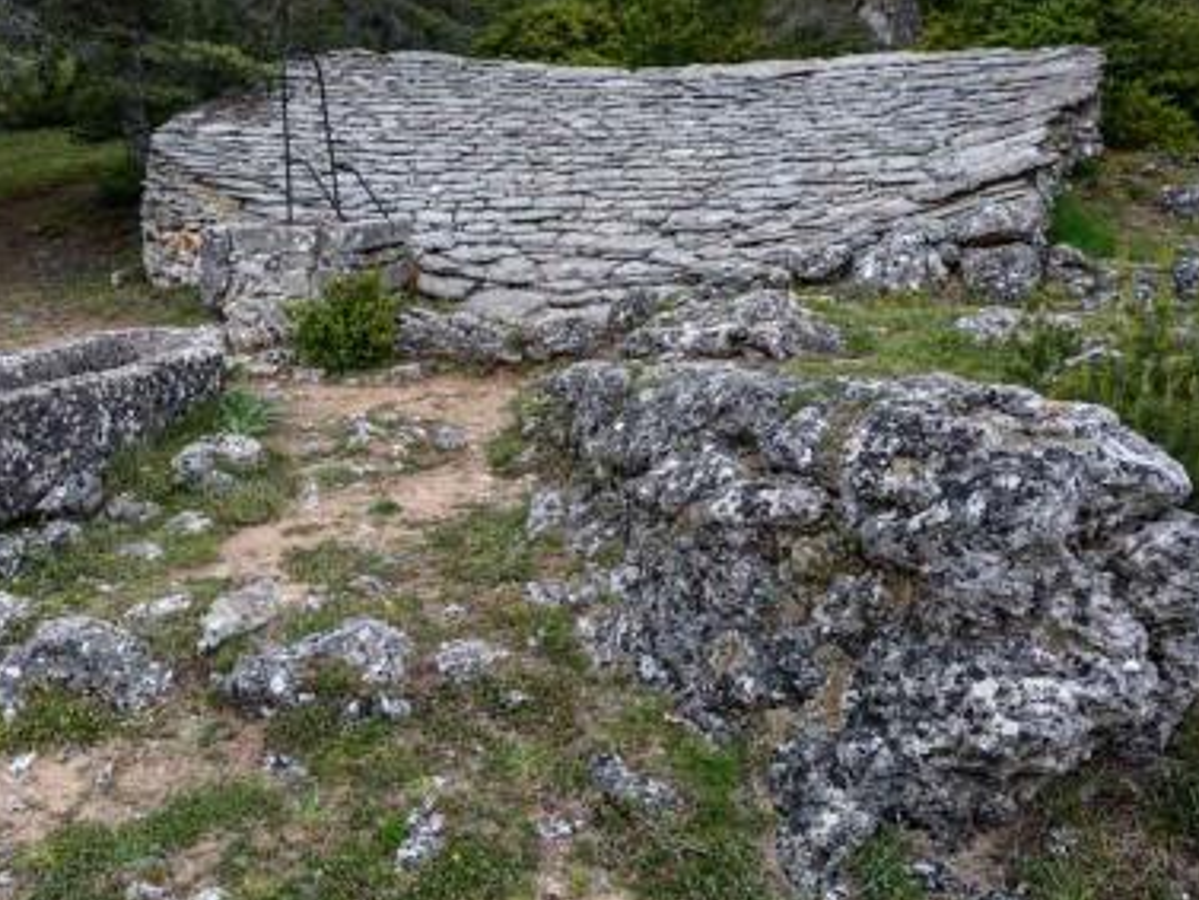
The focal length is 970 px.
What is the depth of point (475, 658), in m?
4.80
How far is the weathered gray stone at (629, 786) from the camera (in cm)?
411.3
